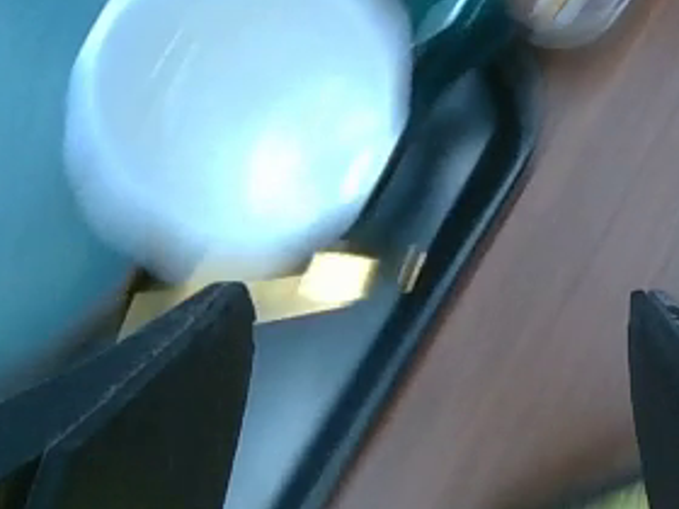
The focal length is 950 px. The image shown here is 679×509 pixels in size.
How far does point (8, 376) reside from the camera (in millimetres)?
335

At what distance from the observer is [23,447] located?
0.09 metres

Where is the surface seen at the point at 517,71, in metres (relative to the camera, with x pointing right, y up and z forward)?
(0.060, 0.062, 0.313)

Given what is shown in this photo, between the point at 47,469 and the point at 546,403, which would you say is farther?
the point at 546,403

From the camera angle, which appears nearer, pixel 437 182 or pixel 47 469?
pixel 47 469

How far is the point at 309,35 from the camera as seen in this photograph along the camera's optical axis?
23.7cm

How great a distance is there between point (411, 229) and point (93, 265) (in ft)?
0.36

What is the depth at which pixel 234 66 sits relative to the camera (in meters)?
0.24

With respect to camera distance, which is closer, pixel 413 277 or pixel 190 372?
pixel 190 372

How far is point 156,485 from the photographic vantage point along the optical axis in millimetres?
112

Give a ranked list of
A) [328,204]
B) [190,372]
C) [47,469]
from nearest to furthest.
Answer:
[47,469]
[190,372]
[328,204]

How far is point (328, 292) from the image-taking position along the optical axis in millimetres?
330

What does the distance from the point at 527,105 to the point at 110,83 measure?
138 millimetres

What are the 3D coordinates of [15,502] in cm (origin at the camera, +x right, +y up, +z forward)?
(-2.5, -1.9, 8.0)

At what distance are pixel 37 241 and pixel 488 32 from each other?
0.18 meters

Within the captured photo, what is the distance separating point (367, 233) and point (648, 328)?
21.8 centimetres

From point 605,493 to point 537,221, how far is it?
96 millimetres

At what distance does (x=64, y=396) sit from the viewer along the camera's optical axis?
0.344 ft

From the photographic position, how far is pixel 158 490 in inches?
4.45

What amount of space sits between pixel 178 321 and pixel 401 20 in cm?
13.1

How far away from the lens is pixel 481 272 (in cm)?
33.6

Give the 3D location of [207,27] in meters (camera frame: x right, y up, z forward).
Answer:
(-0.033, 0.058, 0.243)

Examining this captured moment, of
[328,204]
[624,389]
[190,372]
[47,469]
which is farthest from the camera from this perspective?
[624,389]
